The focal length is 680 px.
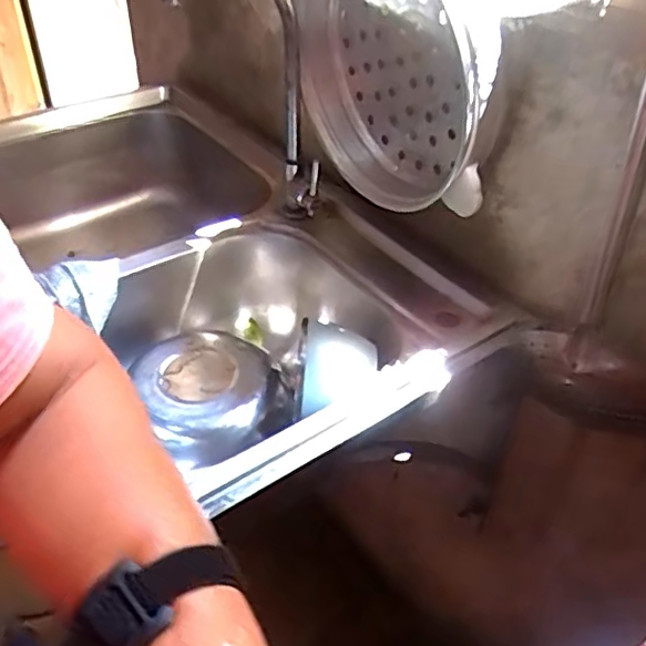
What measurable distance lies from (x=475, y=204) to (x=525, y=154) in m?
0.067

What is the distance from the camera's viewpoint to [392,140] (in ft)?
2.522

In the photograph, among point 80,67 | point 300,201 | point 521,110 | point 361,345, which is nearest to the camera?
point 521,110

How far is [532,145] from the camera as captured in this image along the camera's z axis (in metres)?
0.633

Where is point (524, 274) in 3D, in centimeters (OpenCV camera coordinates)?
(20.7, -5.0, 70.1)

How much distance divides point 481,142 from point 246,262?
0.321 m

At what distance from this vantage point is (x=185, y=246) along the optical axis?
0.822 m

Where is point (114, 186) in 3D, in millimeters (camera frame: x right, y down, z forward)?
(-346, -226, 1125)

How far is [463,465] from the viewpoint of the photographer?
2.607ft

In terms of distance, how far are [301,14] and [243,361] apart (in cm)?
38.9

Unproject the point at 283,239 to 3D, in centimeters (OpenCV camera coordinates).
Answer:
(-5.0, -10.6, 86.2)

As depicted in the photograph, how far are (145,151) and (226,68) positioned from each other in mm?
214

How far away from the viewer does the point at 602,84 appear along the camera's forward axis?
0.554 metres

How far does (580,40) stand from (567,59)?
0.068 feet

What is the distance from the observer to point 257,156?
0.969 metres

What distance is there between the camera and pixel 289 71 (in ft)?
2.497

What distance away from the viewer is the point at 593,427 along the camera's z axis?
0.672m

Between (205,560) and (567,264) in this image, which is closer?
(205,560)

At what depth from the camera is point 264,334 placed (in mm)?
910

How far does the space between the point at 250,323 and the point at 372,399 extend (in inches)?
12.17

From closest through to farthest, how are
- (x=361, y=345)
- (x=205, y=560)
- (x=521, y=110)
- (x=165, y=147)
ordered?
(x=205, y=560), (x=521, y=110), (x=361, y=345), (x=165, y=147)

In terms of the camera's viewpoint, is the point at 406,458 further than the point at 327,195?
No

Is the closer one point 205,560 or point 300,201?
point 205,560
